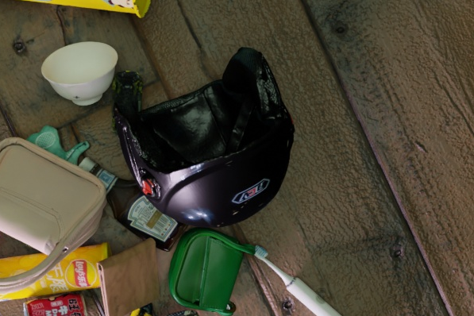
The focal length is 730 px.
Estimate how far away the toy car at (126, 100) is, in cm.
114.8
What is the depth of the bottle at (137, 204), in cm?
115.2
